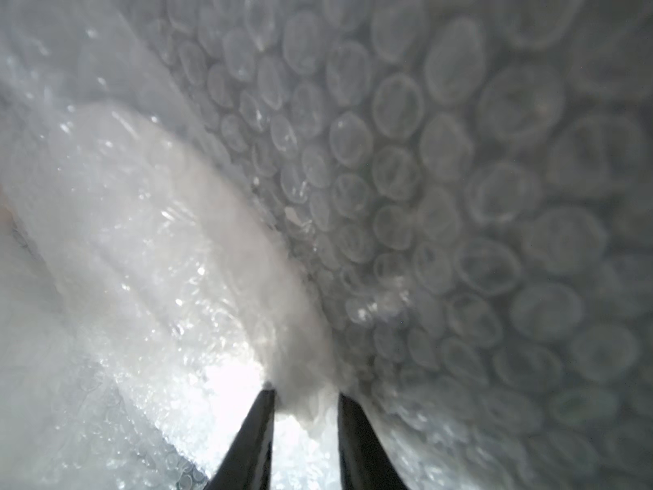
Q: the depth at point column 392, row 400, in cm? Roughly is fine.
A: 9
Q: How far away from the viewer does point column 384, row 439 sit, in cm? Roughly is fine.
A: 9
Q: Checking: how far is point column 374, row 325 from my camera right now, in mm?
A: 80
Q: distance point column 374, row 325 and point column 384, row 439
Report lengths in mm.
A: 43
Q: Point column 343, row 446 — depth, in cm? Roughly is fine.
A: 8
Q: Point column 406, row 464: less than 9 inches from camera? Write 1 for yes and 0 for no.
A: 1
